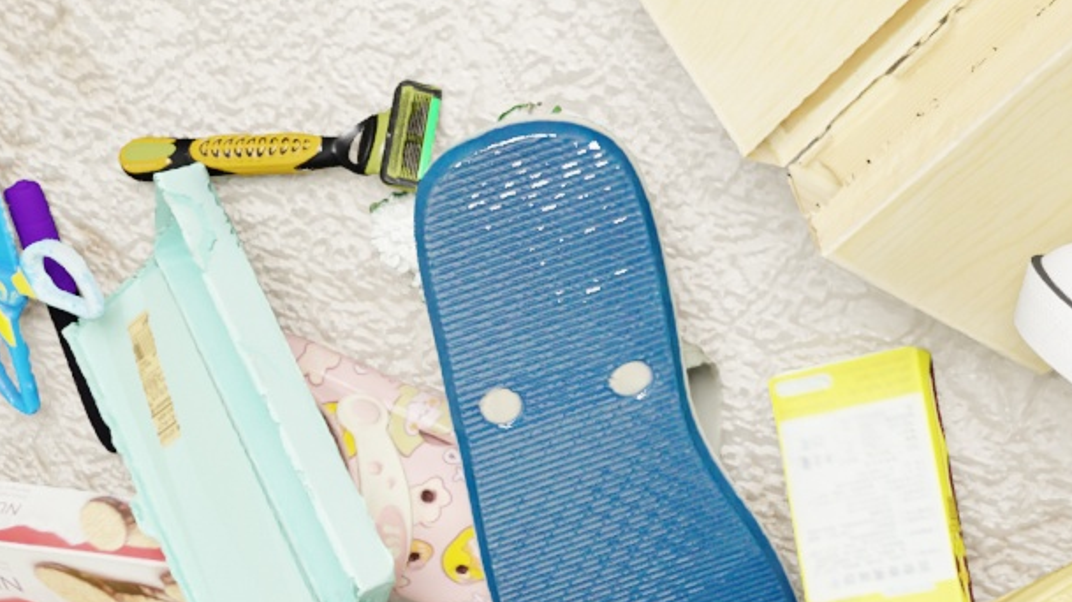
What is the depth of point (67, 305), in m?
0.711
